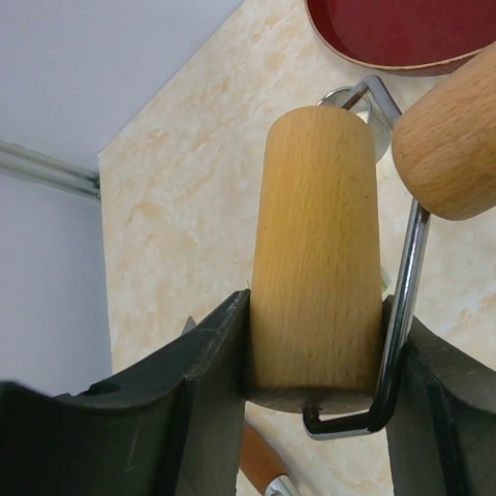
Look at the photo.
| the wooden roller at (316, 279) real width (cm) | 3.5 |
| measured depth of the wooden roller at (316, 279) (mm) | 117 |
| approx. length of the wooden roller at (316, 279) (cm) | 9.0 |
